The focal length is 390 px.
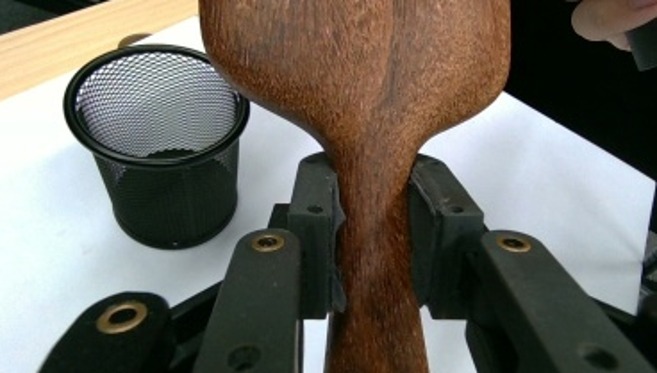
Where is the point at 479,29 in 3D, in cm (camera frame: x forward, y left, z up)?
(9.9, -4.0, 4.1)

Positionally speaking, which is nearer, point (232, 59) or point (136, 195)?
point (232, 59)

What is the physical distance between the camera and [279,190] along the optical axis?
0.310 m

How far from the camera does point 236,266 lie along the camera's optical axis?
2.67 inches

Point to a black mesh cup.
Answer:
[156,140]

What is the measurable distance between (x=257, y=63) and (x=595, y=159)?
0.458 metres

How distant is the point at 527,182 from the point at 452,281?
34.5 centimetres

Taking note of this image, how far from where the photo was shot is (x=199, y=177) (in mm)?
211

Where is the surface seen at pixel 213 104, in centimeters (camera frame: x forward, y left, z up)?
(25.1, 7.3, 5.2)

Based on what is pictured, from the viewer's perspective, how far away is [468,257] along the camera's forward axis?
77 millimetres

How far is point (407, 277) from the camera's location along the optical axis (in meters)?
0.092

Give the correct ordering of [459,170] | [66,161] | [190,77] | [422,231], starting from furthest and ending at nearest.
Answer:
1. [459,170]
2. [66,161]
3. [190,77]
4. [422,231]

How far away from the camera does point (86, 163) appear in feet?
0.942

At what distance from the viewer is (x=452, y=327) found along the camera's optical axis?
274 millimetres

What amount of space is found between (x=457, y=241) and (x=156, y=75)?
0.223m

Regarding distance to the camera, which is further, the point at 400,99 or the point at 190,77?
the point at 190,77

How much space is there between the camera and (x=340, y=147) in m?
0.099

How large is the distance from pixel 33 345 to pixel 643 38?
33.5 centimetres
